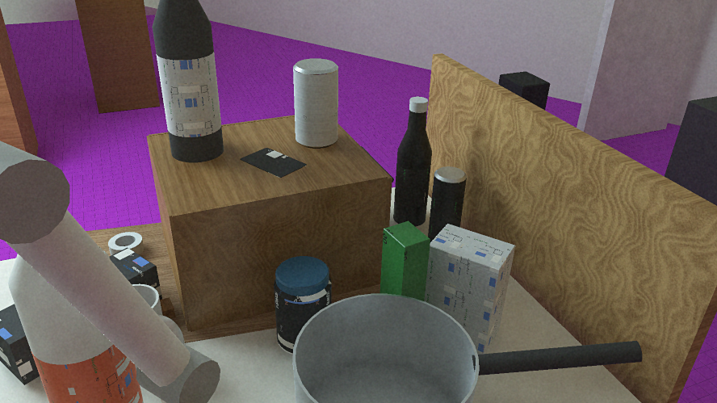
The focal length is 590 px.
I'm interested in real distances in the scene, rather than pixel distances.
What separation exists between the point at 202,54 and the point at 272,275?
0.32 m

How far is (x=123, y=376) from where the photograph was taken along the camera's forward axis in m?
0.61

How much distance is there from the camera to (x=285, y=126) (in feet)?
3.17

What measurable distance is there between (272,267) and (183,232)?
13.9cm

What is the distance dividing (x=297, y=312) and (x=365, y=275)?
18.4cm

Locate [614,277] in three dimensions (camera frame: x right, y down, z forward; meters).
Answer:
(0.331, 0.098, 0.761)

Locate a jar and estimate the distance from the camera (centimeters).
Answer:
(299, 295), 72.5 centimeters

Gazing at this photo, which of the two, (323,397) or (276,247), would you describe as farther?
(276,247)

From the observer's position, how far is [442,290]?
2.536ft

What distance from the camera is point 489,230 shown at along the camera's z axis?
1015 millimetres

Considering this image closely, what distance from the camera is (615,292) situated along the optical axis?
76.3 centimetres

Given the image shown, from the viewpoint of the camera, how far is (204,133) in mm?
829

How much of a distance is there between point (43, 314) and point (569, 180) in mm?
651

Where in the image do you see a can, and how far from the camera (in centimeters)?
(446,199), 95.6 centimeters

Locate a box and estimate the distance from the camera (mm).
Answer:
(470, 281), 743 mm

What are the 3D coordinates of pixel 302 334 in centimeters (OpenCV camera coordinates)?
(-6.3, 15.0, 65.9)

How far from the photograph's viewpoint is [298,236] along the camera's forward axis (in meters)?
0.81

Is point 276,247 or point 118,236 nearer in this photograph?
point 276,247

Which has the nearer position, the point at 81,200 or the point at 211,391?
the point at 211,391

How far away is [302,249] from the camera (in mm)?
823
